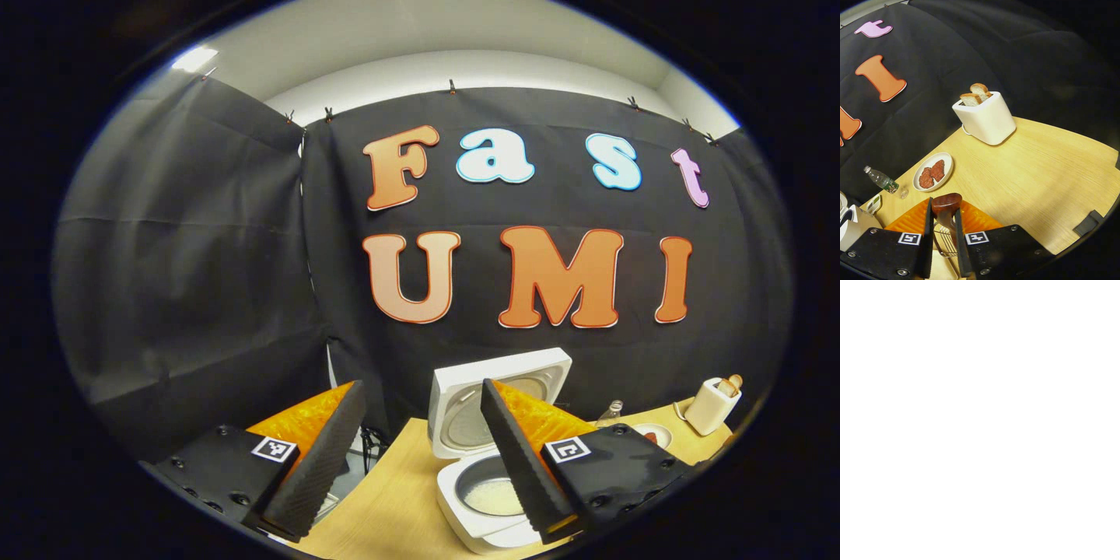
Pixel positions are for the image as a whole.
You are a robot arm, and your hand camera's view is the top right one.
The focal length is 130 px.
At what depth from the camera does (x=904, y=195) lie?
1.382 feet

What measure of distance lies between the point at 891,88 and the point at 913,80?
11.7 cm

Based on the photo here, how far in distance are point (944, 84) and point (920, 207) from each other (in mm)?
634

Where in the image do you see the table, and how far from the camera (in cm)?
(1036, 183), 25.0 cm

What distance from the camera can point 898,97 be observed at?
0.488m

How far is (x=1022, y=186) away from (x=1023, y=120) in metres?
0.269

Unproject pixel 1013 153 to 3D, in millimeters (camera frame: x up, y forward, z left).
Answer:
(-41, 358, -97)

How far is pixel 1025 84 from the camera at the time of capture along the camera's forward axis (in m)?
0.608

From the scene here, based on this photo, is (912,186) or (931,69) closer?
(912,186)

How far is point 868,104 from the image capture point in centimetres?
41.3

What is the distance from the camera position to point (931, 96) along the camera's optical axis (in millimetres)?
571

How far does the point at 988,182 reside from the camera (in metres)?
0.322

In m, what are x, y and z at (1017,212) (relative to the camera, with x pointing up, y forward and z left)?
(-0.162, 0.217, -0.089)

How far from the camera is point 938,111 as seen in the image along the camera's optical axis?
2.029ft

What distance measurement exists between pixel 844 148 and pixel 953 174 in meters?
0.620

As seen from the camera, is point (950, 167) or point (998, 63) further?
point (998, 63)

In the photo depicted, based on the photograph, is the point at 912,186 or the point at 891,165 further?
the point at 891,165

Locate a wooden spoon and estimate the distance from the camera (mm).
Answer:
(946,207), 102 mm

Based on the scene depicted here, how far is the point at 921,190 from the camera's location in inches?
15.07
